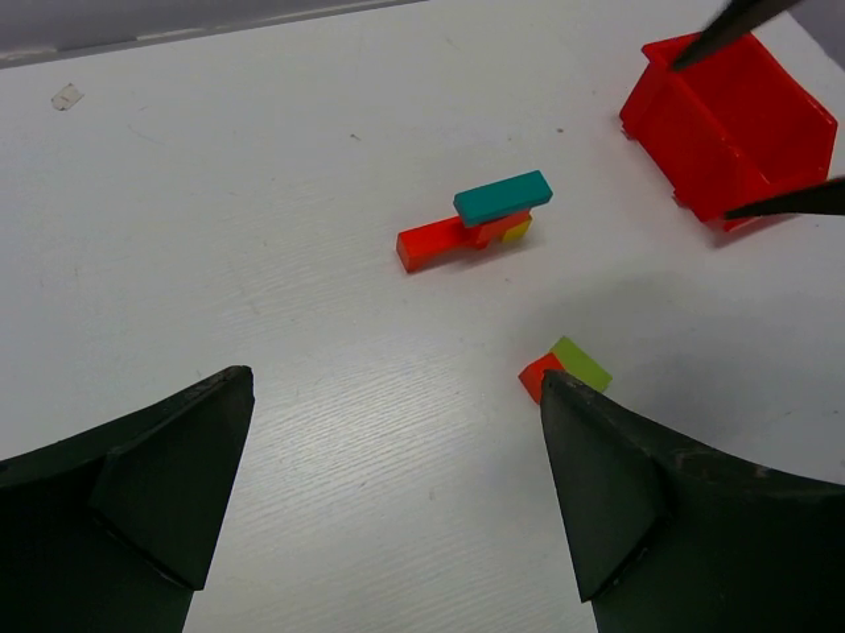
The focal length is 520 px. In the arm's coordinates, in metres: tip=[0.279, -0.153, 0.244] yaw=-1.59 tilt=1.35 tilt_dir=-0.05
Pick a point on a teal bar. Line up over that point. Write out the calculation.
Teal bar: pixel (489, 203)
Where the gripper would land: (359, 494)
Offset right in the image ≈ 0.086 m
Offset up in the image ≈ 0.206 m
Image right, in the arm's axes = (cos(yaw), sin(yaw)) = (cos(-1.59), sin(-1.59)) = (-0.019, -1.000)
Image up, in the arm's axes = (-sin(yaw), cos(yaw)) = (1.000, -0.019)
Move = offset right * image right + offset up * image up = 0.086 * (-0.019, -1.000) + 0.206 * (1.000, -0.019) = (0.204, -0.090) m
Goal = tip + move = (0.279, -0.153) + (0.204, -0.090) = (0.483, -0.243) m
Length of the move = sqrt(0.204^2 + (-0.090)^2) = 0.223 m
Lined up before the move (within 0.02 m)? 0.223 >= 0.02, so no
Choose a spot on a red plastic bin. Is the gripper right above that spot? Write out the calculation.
Red plastic bin: pixel (703, 112)
Where the gripper would land: (359, 494)
Offset right in the image ≈ 0.273 m
Offset up in the image ≈ 0.303 m
Image right, in the arm's axes = (cos(yaw), sin(yaw)) = (cos(-1.59), sin(-1.59)) = (-0.019, -1.000)
Image up, in the arm's axes = (-sin(yaw), cos(yaw)) = (1.000, -0.019)
Move = offset right * image right + offset up * image up = 0.273 * (-0.019, -1.000) + 0.303 * (1.000, -0.019) = (0.298, -0.279) m
Goal = tip + move = (0.279, -0.153) + (0.298, -0.279) = (0.577, -0.432) m
Length of the move = sqrt(0.298^2 + (-0.279)^2) = 0.408 m
Lined up (within 0.02 m)? 0.408 >= 0.02, so no
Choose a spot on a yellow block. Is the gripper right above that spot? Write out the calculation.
Yellow block: pixel (515, 234)
Where the gripper would land: (359, 494)
Offset right in the image ≈ 0.123 m
Offset up in the image ≈ 0.215 m
Image right, in the arm's axes = (cos(yaw), sin(yaw)) = (cos(-1.59), sin(-1.59)) = (-0.019, -1.000)
Image up, in the arm's axes = (-sin(yaw), cos(yaw)) = (1.000, -0.019)
Move = offset right * image right + offset up * image up = 0.123 * (-0.019, -1.000) + 0.215 * (1.000, -0.019) = (0.213, -0.127) m
Goal = tip + move = (0.279, -0.153) + (0.213, -0.127) = (0.492, -0.280) m
Length of the move = sqrt(0.213^2 + (-0.127)^2) = 0.248 m
Lined up (within 0.02 m)? 0.248 >= 0.02, so no
